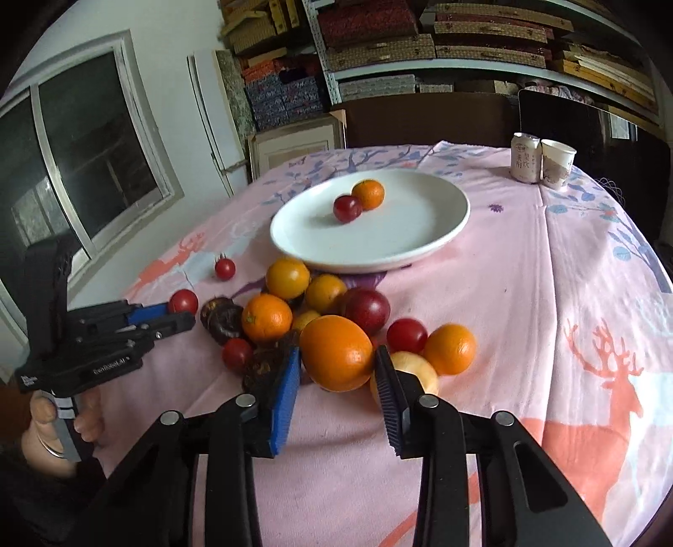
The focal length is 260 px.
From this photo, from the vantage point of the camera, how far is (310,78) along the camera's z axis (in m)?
1.099

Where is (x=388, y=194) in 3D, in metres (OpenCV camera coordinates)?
(0.079, -0.144, 0.381)

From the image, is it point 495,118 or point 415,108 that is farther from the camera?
point 415,108

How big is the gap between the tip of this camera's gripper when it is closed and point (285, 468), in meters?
0.087

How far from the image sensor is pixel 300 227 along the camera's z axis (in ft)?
1.180

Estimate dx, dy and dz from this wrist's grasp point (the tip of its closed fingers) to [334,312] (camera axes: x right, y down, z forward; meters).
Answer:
(-0.005, -0.015, 0.089)

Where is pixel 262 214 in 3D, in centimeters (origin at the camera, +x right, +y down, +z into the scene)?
(-14.2, -13.4, 45.5)

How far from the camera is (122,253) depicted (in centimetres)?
89.2

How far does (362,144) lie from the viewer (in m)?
1.180

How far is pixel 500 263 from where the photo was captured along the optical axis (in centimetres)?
23.4

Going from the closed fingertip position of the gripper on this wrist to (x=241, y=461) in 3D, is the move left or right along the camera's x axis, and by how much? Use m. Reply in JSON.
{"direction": "left", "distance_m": 0.026}

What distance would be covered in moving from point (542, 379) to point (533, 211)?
27.4 cm

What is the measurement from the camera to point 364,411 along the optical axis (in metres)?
0.162

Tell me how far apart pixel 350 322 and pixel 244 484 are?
0.300 ft

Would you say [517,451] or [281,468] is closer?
[517,451]

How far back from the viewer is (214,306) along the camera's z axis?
0.255 m

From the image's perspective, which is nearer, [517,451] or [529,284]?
[517,451]

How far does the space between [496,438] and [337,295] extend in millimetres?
173

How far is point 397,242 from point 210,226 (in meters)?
0.381

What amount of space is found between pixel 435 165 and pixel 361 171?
0.536ft

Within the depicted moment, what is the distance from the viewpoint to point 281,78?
1.171 metres

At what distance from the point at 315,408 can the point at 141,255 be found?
4.189 ft

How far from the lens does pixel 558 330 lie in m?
0.157

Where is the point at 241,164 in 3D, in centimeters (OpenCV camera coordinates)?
(-62.2, -78.5, 145.3)

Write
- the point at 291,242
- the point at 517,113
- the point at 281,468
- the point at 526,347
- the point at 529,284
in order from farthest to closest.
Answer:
1. the point at 517,113
2. the point at 291,242
3. the point at 529,284
4. the point at 526,347
5. the point at 281,468

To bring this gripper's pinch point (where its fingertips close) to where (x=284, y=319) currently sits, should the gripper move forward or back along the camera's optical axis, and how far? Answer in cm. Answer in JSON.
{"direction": "forward", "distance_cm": 7.9}

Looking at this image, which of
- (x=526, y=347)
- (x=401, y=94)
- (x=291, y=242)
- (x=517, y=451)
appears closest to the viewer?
(x=517, y=451)
